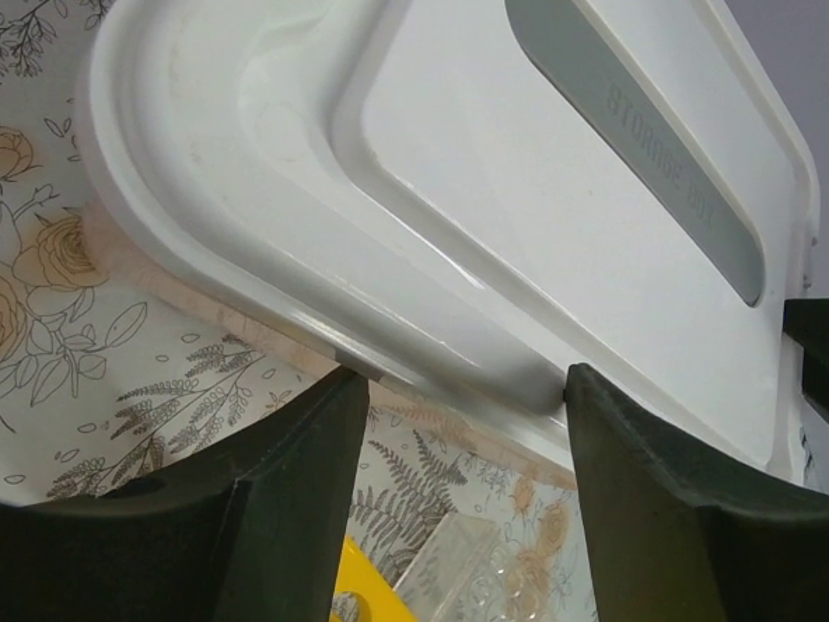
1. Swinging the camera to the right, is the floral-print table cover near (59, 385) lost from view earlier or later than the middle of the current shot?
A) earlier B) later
A
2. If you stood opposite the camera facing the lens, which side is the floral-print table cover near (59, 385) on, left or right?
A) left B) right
B
